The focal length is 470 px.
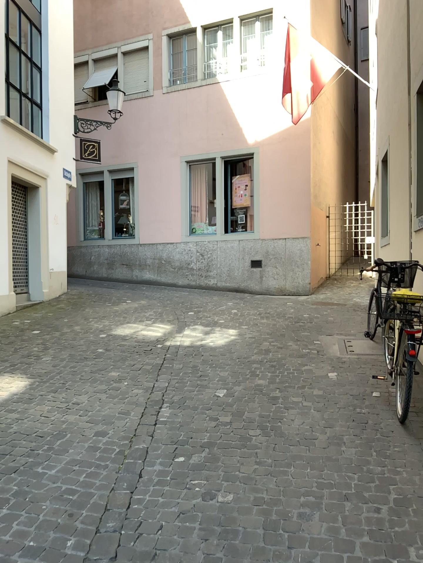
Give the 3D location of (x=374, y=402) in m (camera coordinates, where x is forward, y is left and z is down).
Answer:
(3.75, -1.29, 0.98)

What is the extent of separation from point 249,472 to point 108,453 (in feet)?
3.07

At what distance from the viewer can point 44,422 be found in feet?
11.4

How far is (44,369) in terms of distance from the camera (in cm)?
472

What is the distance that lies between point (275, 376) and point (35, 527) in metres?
2.66

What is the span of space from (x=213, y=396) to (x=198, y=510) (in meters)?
1.67

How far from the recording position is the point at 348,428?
10.8 ft

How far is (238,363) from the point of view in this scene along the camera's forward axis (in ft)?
16.3

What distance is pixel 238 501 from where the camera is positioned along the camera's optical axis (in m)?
2.45

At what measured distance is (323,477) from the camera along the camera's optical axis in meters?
2.65

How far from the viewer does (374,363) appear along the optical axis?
188 inches

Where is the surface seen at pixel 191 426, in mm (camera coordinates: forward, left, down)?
(3434, 151, 1070)

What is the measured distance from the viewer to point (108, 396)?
4.06 metres

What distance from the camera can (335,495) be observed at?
2.47m

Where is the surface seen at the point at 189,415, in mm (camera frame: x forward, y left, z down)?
(3641, 177, 1049)

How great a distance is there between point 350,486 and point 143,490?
1128mm
